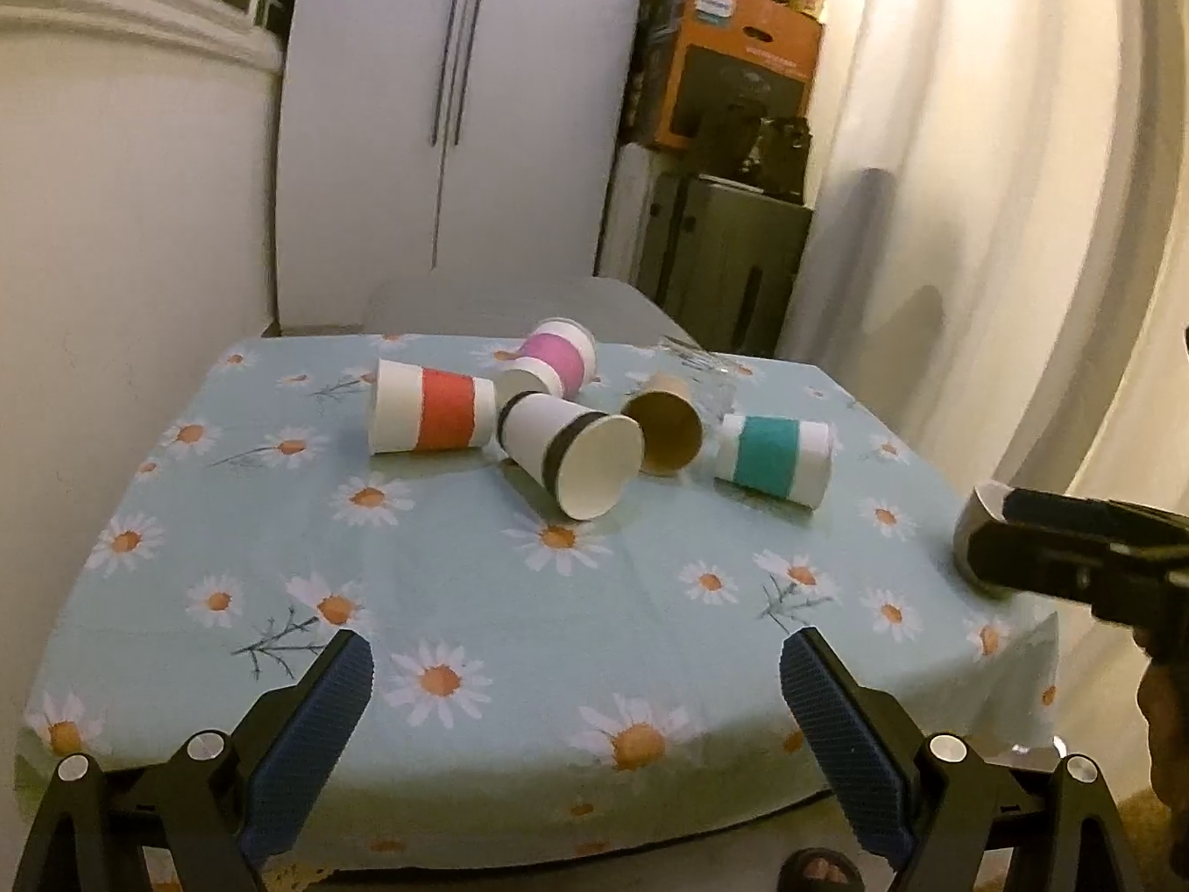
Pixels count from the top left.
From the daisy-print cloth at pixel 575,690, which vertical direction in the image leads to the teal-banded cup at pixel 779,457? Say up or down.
up
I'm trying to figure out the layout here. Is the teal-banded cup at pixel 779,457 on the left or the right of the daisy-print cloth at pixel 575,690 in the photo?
right
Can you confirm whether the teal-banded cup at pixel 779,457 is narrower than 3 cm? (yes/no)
No.
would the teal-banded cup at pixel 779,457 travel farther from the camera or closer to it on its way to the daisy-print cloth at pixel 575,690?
closer
